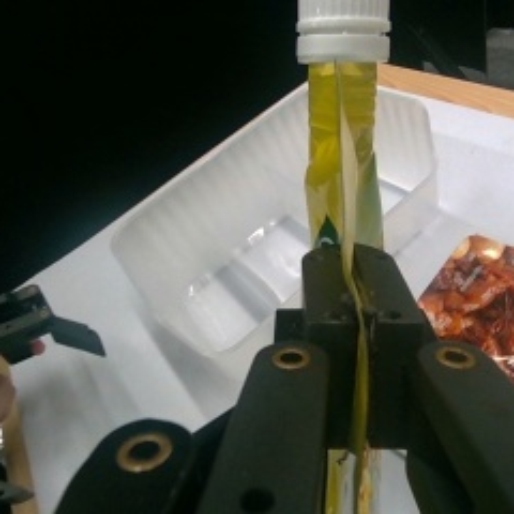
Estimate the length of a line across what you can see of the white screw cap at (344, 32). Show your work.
Real size ≈ 2.1 cm
Edge pixels: (298, 32), (388, 32)
Size in pixels = 388 - 298 = 90 px
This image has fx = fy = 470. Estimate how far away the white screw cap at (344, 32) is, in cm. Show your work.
Depth = focal length × real size / size in pixels = 470 × 2.1 / 90 = 11.0 cm
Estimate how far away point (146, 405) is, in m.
0.358
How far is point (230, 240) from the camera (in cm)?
42.6
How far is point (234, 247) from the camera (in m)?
0.430
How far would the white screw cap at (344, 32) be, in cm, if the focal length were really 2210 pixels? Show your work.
Depth = focal length × real size / size in pixels = 2210 × 2.1 / 90 = 51.6 cm
